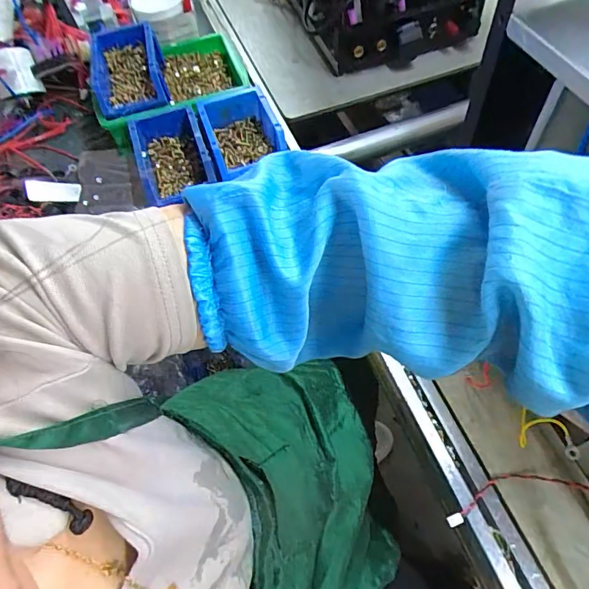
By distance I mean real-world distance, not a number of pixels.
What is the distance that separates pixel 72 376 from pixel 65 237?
0.217 feet

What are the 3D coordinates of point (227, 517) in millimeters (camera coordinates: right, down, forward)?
(-39, 130, 257)

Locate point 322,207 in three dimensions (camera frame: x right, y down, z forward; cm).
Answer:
(1.3, -4.0, 20.2)

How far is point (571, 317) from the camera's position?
0.169 meters

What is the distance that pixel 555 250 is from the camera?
17.0 cm

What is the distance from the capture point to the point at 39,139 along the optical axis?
777 mm

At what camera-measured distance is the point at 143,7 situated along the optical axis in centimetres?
82.7

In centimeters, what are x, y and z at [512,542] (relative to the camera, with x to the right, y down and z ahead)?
(21.7, 24.7, 44.1)

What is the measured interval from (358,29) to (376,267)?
769mm

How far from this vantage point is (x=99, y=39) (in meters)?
0.760

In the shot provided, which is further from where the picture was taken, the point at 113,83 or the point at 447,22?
the point at 447,22

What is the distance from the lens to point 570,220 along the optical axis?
0.168m

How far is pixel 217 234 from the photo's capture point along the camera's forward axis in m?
0.209

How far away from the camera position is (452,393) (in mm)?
525

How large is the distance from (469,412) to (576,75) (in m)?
0.356

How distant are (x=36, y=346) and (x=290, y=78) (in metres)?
0.814

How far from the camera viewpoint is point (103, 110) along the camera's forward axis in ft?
2.253

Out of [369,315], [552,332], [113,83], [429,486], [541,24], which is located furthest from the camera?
[429,486]

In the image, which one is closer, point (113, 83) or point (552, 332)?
point (552, 332)

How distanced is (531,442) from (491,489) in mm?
72

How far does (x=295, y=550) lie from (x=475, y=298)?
1.257 feet

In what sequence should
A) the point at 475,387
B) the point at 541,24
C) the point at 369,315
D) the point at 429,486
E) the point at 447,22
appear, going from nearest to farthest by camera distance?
the point at 369,315
the point at 541,24
the point at 475,387
the point at 447,22
the point at 429,486

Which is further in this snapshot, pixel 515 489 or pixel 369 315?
pixel 515 489
